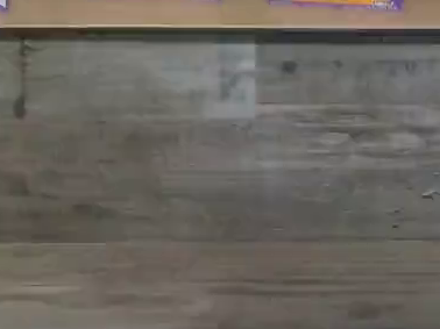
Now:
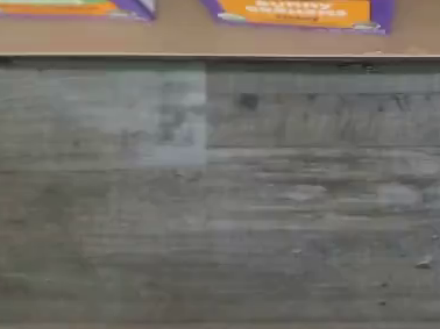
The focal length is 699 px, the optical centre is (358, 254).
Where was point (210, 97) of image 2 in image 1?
[258, 63]
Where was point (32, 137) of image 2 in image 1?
[119, 95]
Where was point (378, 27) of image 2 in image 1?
[392, 4]
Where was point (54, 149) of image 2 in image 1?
[137, 104]
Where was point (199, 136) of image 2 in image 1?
[250, 94]
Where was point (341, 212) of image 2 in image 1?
[362, 153]
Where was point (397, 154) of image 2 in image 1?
[406, 107]
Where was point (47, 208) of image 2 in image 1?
[131, 151]
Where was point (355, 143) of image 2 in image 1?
[373, 99]
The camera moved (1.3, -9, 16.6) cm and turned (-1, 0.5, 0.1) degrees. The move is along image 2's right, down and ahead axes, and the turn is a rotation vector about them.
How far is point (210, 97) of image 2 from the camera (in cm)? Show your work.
Same point in image 1: (258, 63)
Lens distortion: small
With the camera's turn undone = (258, 63) rotated by (1, -0.5, -0.1) degrees = (251, 50)
Parallax in y = 50 − 97 = -47 px
Pixels from centre = 50 − 254 = -204 px
Depth = (focal length × move down − pixels from centre × move ahead) / parallax = (699 × (-9) − (-204) × 16.6) / (-47) = (-6291 − (-3386.4)) / (-47) = -2904.6 / (-47) = 61.8 cm
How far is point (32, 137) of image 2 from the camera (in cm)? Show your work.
Same point in image 1: (119, 95)
Lens distortion: small
With the camera's turn undone = (119, 95) rotated by (1, -0.5, -0.1) degrees = (111, 82)
Parallax in x = 111 − 32 = 79 px
Pixels from centre = 111 − 358 = -247 px
Depth = (focal length × move right − pixels from centre × move ahead) / parallax = (699 × 1.3 − (-247) × 16.6) / 79 = (908.7 − (-4100.2)) / 79 = 5008.9 / 79 = 63.4 cm
